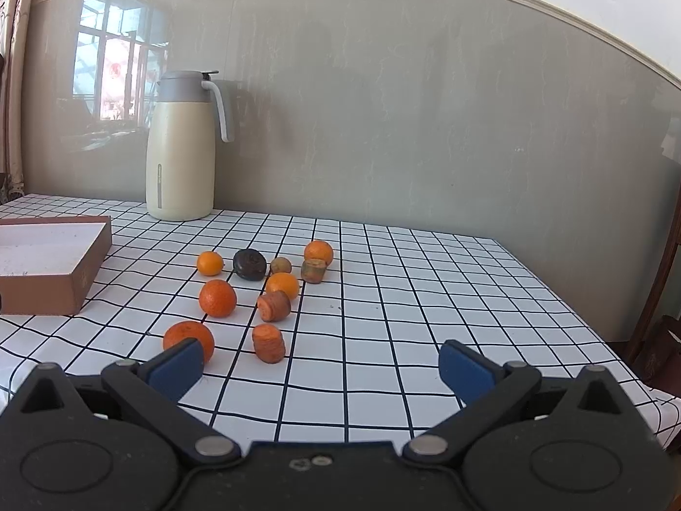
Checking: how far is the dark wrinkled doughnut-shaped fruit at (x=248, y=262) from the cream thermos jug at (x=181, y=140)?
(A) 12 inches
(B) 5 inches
A
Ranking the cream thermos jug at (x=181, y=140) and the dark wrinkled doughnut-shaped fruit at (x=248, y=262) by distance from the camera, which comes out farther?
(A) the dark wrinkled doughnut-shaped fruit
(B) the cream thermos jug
B
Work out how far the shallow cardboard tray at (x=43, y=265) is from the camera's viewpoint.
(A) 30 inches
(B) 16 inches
B
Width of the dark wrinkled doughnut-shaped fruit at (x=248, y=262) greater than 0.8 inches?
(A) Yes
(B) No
A
